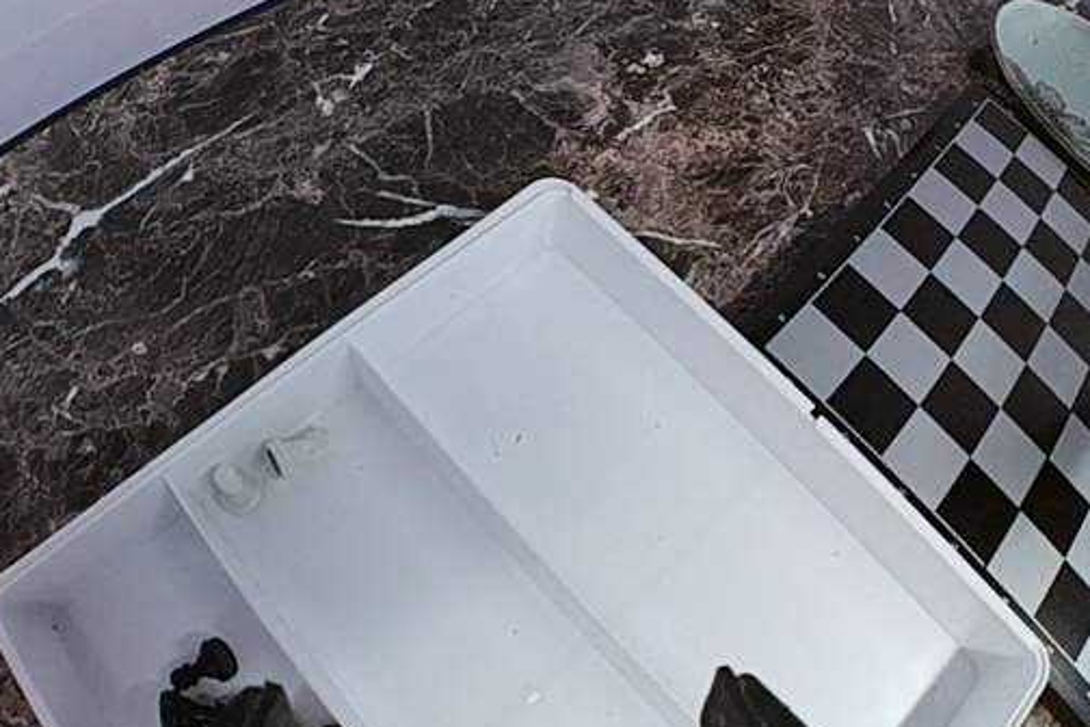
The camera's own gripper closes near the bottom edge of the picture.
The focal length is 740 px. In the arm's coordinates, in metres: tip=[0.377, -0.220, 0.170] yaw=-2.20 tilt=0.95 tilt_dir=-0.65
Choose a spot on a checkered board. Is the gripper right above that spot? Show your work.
Checkered board: at (993, 334)
Where the gripper would land: (486, 723)
Offset right in the picture ≈ 0.230 m
Offset up in the picture ≈ 0.139 m
Picture right, in the arm's axes = (cos(yaw), sin(yaw)) = (cos(-2.20), sin(-2.20)) = (-0.589, -0.808)
Picture up, in the arm's axes = (-sin(yaw), cos(yaw)) = (0.808, -0.589)
Move = offset right × picture right + offset up × picture up = 0.230 × (-0.589, -0.808) + 0.139 × (0.808, -0.589) = (-0.023, -0.268) m
Goal = tip + move = (0.377, -0.220) + (-0.023, -0.268) = (0.354, -0.488) m
Length of the move = √((-0.023)² + (-0.268)²) = 0.269 m
Lined up (within 0.02 m)? 0.269 ≥ 0.02, so no
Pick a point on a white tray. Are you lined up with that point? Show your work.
White tray: at (567, 507)
Where the gripper would land: (486, 723)
Offset right in the picture ≈ 0.029 m
Offset up in the picture ≈ 0.077 m
Picture right, in the arm's axes = (cos(yaw), sin(yaw)) = (cos(-2.20), sin(-2.20)) = (-0.589, -0.808)
Picture up, in the arm's axes = (-sin(yaw), cos(yaw)) = (0.808, -0.589)
Move = offset right × picture right + offset up × picture up = 0.029 × (-0.589, -0.808) + 0.077 × (0.808, -0.589) = (0.045, -0.069) m
Goal = tip + move = (0.377, -0.220) + (0.045, -0.069) = (0.422, -0.289) m
Length of the move = √(0.045² + (-0.069)²) = 0.082 m
Lined up (within 0.02 m)? 0.082 ≥ 0.02, so no
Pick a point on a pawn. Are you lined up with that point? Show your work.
Pawn: at (215, 661)
Where the gripper would land: (486, 723)
Offset right in the picture ≈ -0.092 m
Offset up in the picture ≈ 0.016 m
Picture right, in the arm's axes = (cos(yaw), sin(yaw)) = (cos(-2.20), sin(-2.20)) = (-0.589, -0.808)
Picture up, in the arm's axes = (-sin(yaw), cos(yaw)) = (0.808, -0.589)
Move = offset right × picture right + offset up × picture up = -0.092 × (-0.589, -0.808) + 0.016 × (0.808, -0.589) = (0.067, 0.065) m
Goal = tip + move = (0.377, -0.220) + (0.067, 0.065) = (0.444, -0.155) m
Length of the move = √(0.067² + 0.065²) = 0.093 m
Lined up (within 0.02 m)? 0.093 ≥ 0.02, so no
